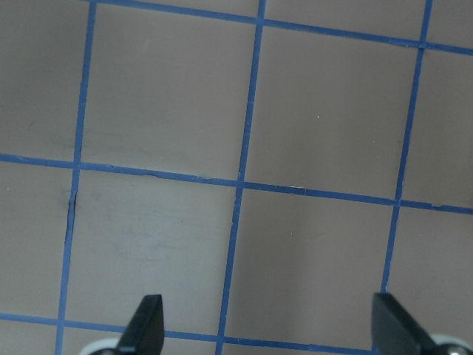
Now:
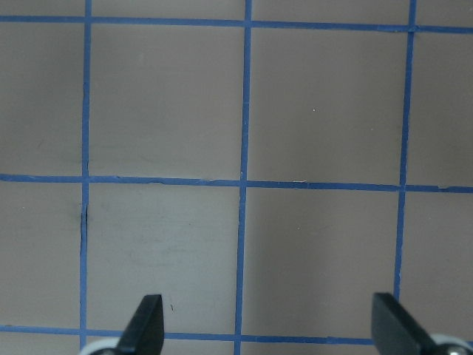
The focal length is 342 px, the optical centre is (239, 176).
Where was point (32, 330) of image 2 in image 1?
[8, 316]
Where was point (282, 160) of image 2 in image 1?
[282, 164]
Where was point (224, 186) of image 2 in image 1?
[220, 185]
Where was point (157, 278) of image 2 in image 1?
[143, 273]
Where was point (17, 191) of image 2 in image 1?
[2, 172]
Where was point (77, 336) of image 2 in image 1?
[55, 327]
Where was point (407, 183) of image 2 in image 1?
[402, 198]
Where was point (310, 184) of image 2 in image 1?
[307, 191]
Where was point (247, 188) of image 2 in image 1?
[244, 190]
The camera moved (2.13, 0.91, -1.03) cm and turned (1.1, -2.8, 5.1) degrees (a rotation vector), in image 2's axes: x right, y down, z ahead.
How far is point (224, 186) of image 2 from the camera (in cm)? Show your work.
Match in image 1: (220, 185)
Lens distortion: small
With the camera's turn undone = (220, 185) rotated by (-1.1, 2.8, -5.1) degrees = (238, 192)
Disparity in x = 238 - 224 = 14 px
Pixels from centre = 238 - 239 = -1 px
Depth = (focal length × move right - pixels from centre × move ahead) / disparity = (342 × 2.13 - (-1) × (-1.03)) / 14 = (728.46 - 1.03) / 14 = 727.43 / 14 = 52.0 cm
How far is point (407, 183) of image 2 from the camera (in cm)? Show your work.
Match in image 1: (402, 198)
Lens distortion: small
With the camera's turn undone = (402, 198) rotated by (-1.1, 2.8, -5.1) degrees = (425, 190)
Disparity in x = 425 - 407 = 18 px
Pixels from centre = 425 - 239 = 186 px
Depth = (focal length × move right - pixels from centre × move ahead) / disparity = (342 × 2.13 - 186 × (-1.03)) / 18 = (728.46 - (-191.58)) / 18 = 920.04 / 18 = 51.1 cm
